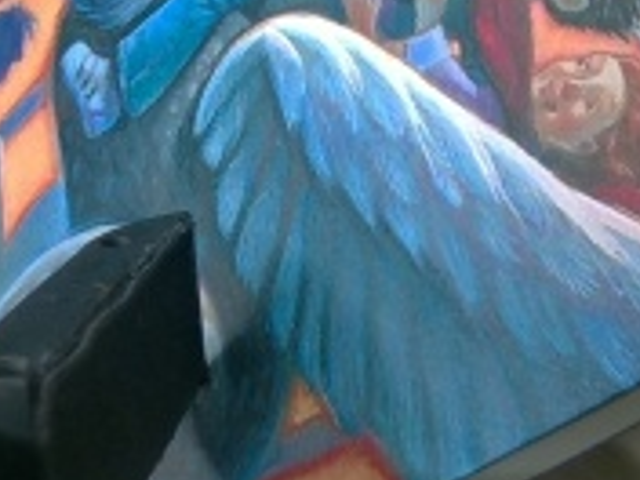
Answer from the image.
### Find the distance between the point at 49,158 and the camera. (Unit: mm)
145mm

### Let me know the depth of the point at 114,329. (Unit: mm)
77mm

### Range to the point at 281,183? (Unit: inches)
4.3in

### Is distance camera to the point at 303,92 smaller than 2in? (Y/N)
N

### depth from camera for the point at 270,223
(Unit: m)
0.108m

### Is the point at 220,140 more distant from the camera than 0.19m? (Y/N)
N

